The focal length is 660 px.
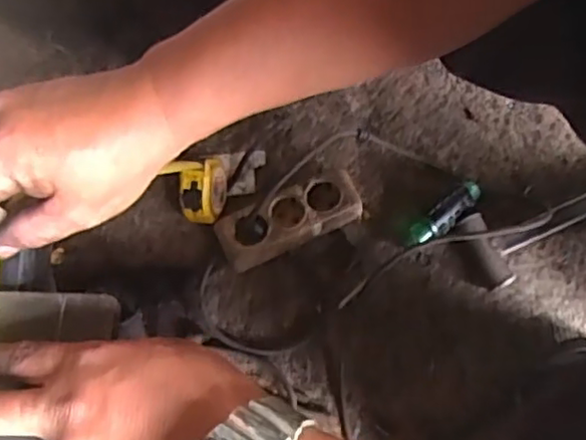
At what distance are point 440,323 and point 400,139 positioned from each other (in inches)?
8.63

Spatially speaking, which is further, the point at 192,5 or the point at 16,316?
the point at 192,5

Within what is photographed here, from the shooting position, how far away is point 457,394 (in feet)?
2.32

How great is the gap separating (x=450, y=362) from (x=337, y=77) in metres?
0.45

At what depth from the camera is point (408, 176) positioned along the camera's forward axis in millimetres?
777

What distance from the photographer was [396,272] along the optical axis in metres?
0.74

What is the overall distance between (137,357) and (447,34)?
227 mm

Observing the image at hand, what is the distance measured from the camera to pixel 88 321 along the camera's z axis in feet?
1.24

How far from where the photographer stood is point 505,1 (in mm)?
332

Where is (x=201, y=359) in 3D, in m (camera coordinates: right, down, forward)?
(-0.045, 0.068, 0.323)

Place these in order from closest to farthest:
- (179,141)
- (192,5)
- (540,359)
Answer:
(179,141) → (192,5) → (540,359)

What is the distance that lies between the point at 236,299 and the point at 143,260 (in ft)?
0.37

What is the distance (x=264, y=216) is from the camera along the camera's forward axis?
71.2 centimetres

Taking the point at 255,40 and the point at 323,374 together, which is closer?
the point at 255,40

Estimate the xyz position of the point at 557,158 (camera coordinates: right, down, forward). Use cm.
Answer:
(30.9, -7.2, 77.7)

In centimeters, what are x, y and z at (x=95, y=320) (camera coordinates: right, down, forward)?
(-11.3, 5.8, 37.8)

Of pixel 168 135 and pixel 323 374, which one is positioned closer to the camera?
pixel 168 135

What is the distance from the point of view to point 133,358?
1.045ft

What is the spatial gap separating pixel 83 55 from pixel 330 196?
362mm

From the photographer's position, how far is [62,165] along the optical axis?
1.082 feet

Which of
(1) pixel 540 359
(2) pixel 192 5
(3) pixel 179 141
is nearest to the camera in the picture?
(3) pixel 179 141

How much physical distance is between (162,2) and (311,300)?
0.35 m

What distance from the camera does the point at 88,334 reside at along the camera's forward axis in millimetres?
376
